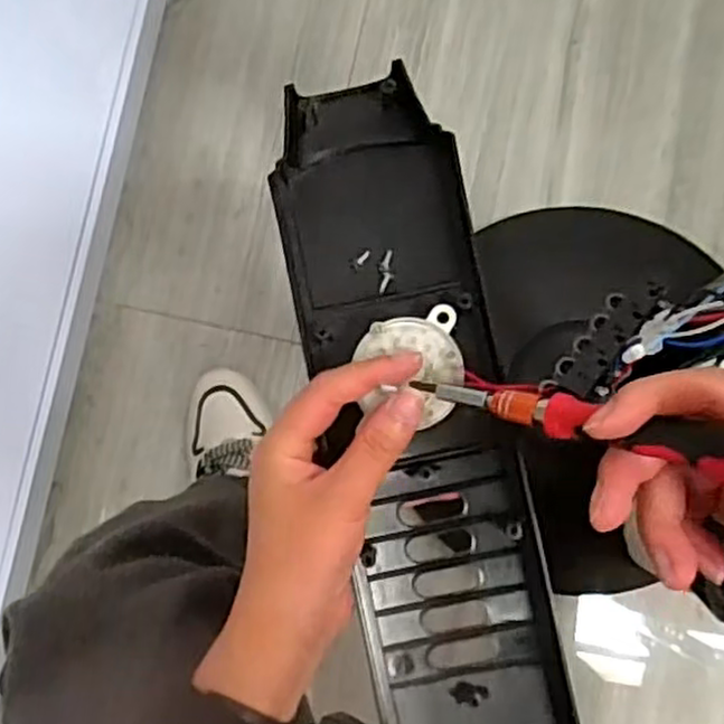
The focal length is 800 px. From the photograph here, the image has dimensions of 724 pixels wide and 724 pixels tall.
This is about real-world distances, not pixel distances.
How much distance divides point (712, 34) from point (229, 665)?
91.0cm

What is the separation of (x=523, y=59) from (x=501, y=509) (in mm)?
708

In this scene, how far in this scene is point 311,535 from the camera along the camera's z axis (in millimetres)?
337

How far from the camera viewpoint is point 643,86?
36.79 inches

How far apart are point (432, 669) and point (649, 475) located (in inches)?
6.50

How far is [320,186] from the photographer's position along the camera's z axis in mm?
404

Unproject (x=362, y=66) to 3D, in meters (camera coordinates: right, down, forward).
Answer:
(-0.002, -0.344, 0.959)

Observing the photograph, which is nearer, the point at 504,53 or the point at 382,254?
the point at 382,254

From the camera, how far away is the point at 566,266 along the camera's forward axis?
91.5 centimetres

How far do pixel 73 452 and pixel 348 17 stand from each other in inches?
23.72

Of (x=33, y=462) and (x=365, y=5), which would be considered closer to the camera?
(x=33, y=462)

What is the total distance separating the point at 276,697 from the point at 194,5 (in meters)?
0.89

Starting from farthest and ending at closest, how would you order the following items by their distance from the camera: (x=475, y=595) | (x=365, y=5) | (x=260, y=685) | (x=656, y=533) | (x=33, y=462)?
(x=365, y=5) → (x=33, y=462) → (x=475, y=595) → (x=260, y=685) → (x=656, y=533)

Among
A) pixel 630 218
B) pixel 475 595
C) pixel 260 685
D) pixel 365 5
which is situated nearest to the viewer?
pixel 260 685

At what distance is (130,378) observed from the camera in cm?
90.1

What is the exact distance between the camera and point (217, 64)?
0.96m

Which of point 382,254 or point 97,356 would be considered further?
point 97,356

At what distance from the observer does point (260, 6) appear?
3.209 ft

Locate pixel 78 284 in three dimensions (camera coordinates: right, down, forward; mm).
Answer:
(-289, -78, 808)

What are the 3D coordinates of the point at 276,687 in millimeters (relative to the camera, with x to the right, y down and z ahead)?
(-37, 140, 335)

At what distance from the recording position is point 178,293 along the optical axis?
3.007ft

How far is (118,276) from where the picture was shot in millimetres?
922

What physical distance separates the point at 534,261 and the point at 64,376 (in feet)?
1.74
